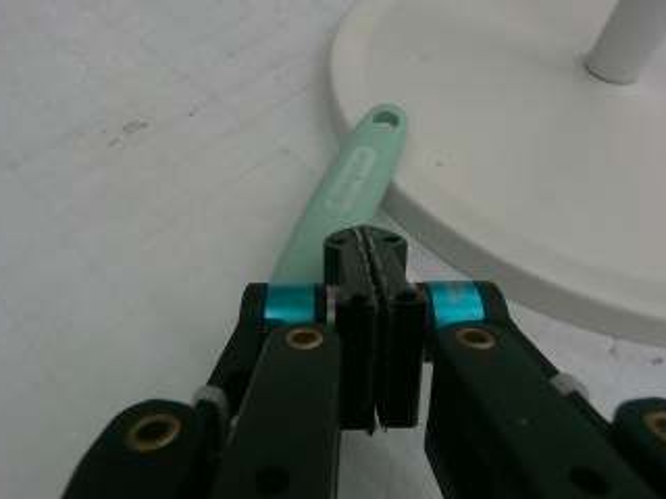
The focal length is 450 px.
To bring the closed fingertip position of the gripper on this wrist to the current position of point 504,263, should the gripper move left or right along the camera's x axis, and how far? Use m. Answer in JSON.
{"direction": "right", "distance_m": 0.040}

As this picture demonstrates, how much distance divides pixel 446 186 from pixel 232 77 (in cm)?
10.0

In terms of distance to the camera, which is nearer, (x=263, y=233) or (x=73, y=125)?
(x=263, y=233)

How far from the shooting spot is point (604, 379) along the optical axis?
11.3cm

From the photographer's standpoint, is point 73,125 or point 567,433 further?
point 73,125

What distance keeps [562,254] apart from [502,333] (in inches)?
2.40

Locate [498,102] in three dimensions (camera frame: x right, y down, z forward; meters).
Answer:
(0.057, -0.051, 0.158)

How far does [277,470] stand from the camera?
4.7cm

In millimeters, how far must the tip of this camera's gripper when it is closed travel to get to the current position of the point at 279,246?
29

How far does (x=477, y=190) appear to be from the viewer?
13.4cm

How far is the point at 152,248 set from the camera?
0.427 feet

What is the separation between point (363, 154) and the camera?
136 millimetres

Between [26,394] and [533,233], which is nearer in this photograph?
[26,394]

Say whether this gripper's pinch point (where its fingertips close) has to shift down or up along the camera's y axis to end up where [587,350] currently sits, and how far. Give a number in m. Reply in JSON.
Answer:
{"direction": "down", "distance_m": 0.019}

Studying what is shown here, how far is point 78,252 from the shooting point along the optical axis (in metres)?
0.128

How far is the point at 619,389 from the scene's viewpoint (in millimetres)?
111

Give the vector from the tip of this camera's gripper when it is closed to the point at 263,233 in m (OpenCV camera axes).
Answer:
(-0.025, -0.011, 0.022)

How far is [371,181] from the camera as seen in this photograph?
0.130 meters

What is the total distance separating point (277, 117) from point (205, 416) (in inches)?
4.96

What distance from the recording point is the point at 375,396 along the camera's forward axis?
0.080 meters

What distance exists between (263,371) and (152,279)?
2.93 inches

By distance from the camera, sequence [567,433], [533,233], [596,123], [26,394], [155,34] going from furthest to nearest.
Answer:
[155,34]
[596,123]
[533,233]
[26,394]
[567,433]

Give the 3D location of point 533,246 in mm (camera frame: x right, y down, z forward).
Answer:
(53, -1, 122)

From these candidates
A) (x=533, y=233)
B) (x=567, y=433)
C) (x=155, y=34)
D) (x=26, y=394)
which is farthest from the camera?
(x=155, y=34)

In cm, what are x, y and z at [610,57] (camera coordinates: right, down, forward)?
(9.7, -6.7, 16.0)

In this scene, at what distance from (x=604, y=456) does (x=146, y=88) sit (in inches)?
7.15
